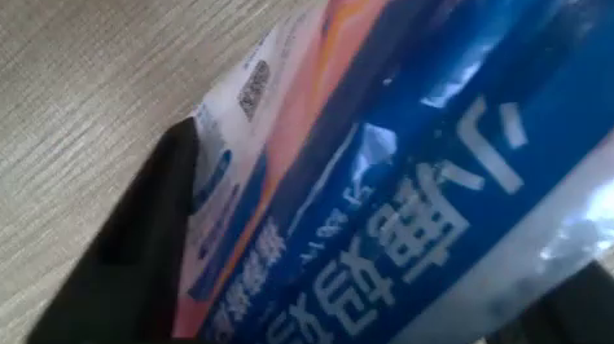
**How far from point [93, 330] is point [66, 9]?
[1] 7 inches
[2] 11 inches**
1

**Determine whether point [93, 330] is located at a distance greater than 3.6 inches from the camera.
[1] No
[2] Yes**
1

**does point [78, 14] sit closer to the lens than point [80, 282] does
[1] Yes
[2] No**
2

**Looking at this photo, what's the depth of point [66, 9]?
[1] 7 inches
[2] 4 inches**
1

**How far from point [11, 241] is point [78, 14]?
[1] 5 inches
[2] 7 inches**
1

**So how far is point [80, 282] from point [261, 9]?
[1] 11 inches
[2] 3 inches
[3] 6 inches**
3

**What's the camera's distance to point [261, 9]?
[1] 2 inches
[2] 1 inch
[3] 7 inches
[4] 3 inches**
3

